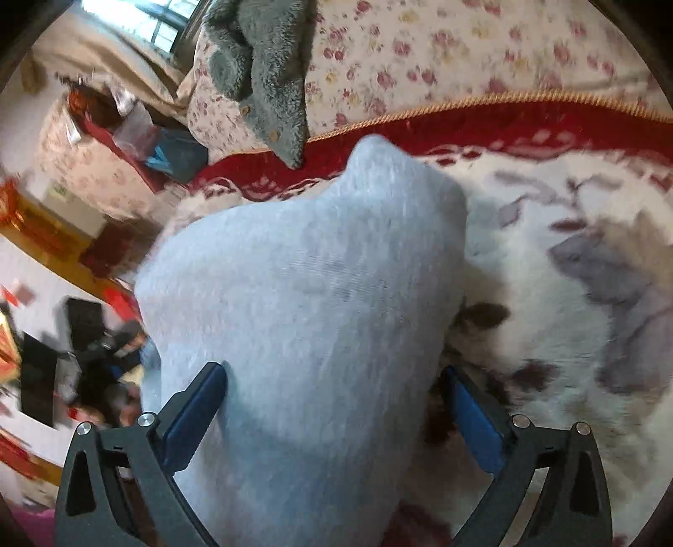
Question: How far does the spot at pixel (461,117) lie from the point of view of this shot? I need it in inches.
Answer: Maybe 9.7 in.

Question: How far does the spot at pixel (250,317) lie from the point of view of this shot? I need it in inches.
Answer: Maybe 3.8 in.

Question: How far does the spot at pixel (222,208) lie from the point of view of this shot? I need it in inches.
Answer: Maybe 21.5 in.

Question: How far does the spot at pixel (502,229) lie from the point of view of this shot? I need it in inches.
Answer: Maybe 6.0 in.

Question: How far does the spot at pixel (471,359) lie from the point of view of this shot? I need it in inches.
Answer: Maybe 5.0 in.

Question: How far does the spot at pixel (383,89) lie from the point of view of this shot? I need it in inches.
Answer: Maybe 11.5 in.

